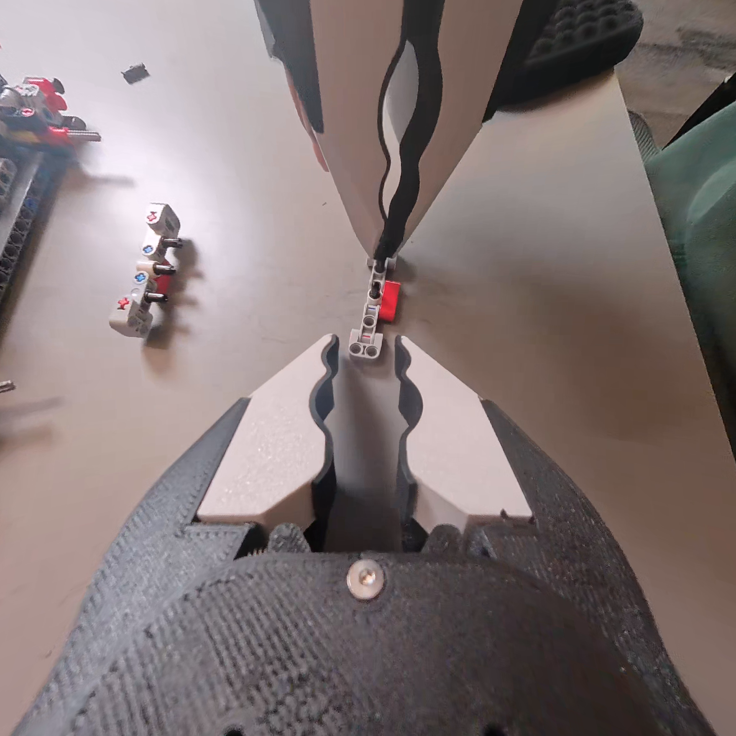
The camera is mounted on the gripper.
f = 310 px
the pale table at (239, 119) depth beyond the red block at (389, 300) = 4.5cm.
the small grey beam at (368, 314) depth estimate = 16.2cm.
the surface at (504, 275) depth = 18.0cm.
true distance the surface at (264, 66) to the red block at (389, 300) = 21.4cm.
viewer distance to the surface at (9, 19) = 22.7cm.
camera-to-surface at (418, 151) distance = 11.5cm.
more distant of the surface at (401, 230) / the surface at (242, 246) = The surface at (242, 246).
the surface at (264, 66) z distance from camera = 22.6cm.
